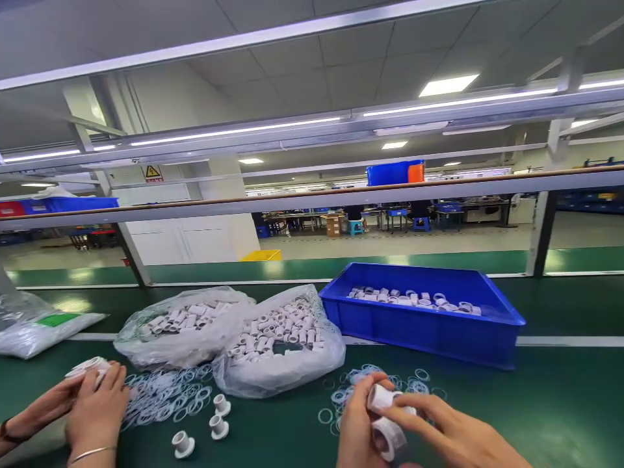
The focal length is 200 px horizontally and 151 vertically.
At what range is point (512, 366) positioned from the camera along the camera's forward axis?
1.497 ft

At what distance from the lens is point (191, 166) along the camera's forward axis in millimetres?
2118

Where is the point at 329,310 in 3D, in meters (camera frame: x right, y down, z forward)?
(0.055, 0.313, 0.625)

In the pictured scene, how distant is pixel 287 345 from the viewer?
0.597m

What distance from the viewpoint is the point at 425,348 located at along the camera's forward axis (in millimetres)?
532

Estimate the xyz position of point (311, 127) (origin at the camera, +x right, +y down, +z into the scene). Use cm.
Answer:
(0.1, -40.9, 59.2)

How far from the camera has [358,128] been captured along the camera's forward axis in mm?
580

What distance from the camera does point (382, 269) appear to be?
3.017 feet

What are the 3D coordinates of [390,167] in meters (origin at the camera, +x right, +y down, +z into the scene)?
(0.206, -0.226, 0.520)

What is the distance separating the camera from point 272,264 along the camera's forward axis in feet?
21.995

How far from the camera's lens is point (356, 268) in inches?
35.00

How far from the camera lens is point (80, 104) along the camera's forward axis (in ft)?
6.022
